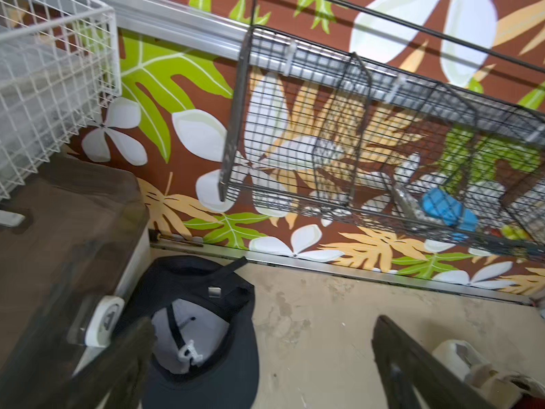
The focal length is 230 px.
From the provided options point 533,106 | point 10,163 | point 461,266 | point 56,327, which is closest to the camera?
point 10,163

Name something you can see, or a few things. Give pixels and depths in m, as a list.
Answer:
- dark cap [241, 329]: 0.368 m
- small square metal buckle [214, 291]: 0.381 m

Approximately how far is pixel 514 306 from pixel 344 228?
0.539 metres

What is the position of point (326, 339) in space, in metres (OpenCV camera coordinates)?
(0.102, 0.243, 0.447)

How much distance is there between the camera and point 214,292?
1.252 ft

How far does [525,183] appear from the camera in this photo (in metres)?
0.400

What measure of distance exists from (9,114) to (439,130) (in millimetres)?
455

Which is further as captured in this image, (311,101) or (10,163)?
(311,101)

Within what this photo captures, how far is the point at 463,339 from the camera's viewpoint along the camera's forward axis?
1.708 ft

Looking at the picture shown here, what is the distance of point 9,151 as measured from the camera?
0.482 feet

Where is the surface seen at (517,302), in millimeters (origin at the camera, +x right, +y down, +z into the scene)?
(675, 253, 656)

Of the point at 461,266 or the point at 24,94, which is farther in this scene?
the point at 461,266

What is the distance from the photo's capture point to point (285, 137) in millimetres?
346

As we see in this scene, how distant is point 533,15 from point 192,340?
587 mm

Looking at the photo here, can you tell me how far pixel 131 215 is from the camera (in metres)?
0.316

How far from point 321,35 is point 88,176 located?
326mm

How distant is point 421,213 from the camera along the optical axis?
0.915 ft

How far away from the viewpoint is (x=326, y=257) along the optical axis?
57.5 cm
